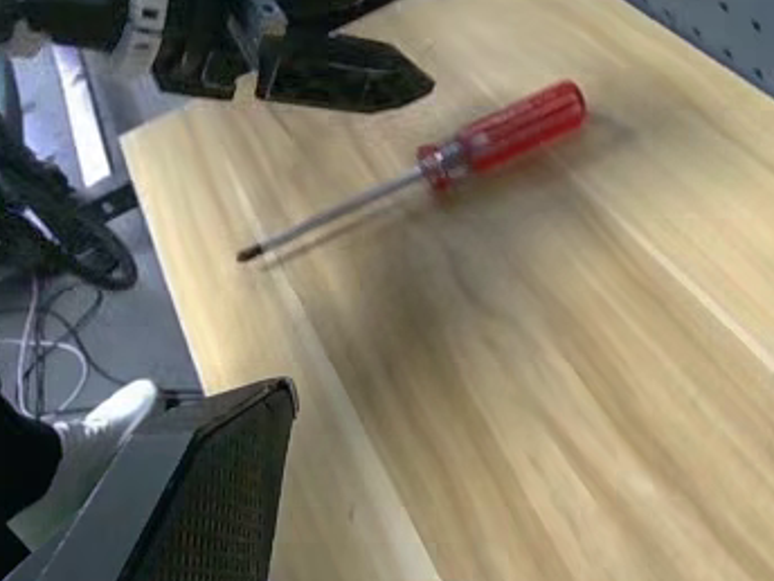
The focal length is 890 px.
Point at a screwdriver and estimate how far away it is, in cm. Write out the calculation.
Pixel: (556, 111)
Opposite edges: (244, 262), (582, 97)
Span in the image = √((582 - 244)² + (262 - 97)²) = 376 px
True span ≈ 18.3 cm
Distance = focal length × true span / span in the image = 890 × 18.3 / 376 = 43.3 cm
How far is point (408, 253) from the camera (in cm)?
40.9
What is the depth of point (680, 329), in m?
0.344
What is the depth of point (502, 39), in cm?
51.1
